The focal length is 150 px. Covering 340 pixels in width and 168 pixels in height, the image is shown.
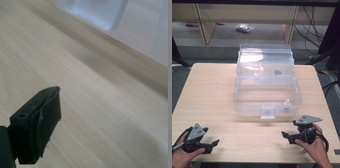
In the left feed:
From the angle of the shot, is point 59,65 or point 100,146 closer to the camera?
point 100,146

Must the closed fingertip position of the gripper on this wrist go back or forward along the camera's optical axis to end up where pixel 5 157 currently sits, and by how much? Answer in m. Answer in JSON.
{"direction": "back", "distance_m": 0.057}

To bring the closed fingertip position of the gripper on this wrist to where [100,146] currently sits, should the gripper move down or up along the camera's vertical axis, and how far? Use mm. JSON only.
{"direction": "down", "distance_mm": 49}

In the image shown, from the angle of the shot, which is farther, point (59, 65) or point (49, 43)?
point (49, 43)

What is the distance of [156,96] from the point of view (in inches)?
5.82

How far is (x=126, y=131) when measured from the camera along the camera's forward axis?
13.7cm

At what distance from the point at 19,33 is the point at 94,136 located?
0.658ft

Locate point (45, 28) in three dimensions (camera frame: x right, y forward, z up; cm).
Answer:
(-5.9, 24.5, 8.5)

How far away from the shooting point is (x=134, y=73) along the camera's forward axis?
16.8cm

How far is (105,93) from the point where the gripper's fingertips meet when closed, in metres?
0.05

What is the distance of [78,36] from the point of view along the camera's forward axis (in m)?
0.22

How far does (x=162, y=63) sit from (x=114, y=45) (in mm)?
65

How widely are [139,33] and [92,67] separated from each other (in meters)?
0.08

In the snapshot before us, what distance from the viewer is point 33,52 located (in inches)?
8.67

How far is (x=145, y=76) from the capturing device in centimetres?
16.3

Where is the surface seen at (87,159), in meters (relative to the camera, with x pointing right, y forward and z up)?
(0.004, 0.132, -0.065)

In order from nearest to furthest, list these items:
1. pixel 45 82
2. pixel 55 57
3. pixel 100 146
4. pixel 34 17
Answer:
pixel 100 146 < pixel 45 82 < pixel 55 57 < pixel 34 17

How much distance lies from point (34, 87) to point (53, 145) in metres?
0.07

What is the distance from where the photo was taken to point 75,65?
19.3 cm

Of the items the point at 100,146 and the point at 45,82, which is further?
the point at 45,82

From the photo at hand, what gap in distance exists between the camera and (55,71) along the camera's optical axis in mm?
194

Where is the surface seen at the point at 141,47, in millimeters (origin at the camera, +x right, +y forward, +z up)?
(74, 187, 47)

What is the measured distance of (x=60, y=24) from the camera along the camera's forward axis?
244 millimetres

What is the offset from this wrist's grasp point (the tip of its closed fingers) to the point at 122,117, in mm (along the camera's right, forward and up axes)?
(14, 35, -26)

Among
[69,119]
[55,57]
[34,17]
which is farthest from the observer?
[34,17]

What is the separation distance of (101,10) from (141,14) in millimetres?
107

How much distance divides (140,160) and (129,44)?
13.7 cm
